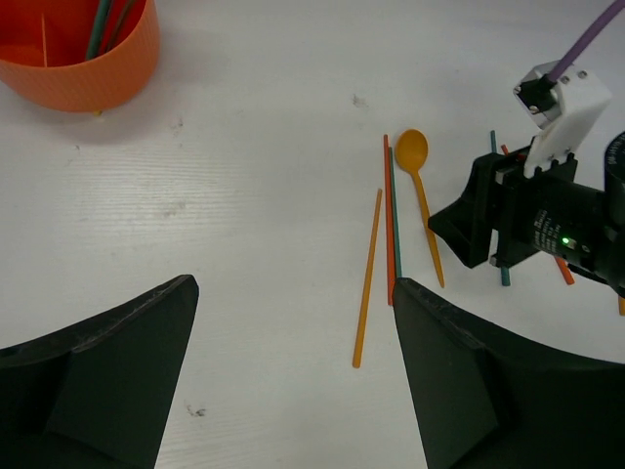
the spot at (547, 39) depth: 50.3cm
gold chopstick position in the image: (368, 277)
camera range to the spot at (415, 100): 44.2cm
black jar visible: false
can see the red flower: false
